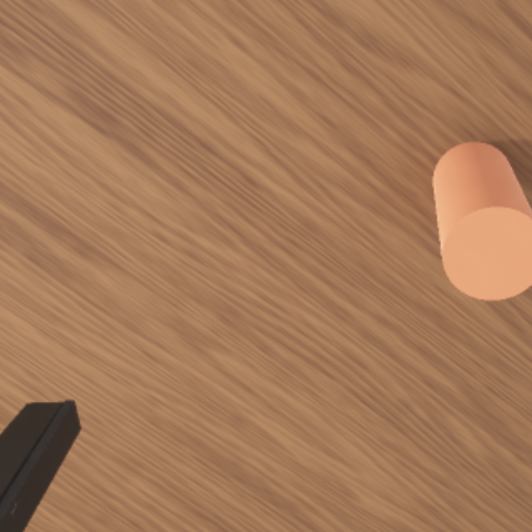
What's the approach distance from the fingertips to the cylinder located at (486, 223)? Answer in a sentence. In the pointing direction, the distance still to close between the jaws and the cylinder located at (486, 223) is 137mm.
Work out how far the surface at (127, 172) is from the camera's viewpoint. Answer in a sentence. In this image, the depth of the surface at (127, 172) is roughly 342mm.
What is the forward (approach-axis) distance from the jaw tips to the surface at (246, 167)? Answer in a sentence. Along where the gripper points, the separation between its tips and the surface at (246, 167) is 230mm.
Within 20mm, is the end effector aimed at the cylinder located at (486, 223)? nope
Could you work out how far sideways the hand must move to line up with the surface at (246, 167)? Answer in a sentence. The lateral offset of the surface at (246, 167) from the gripper fingertips is 60mm to the left.
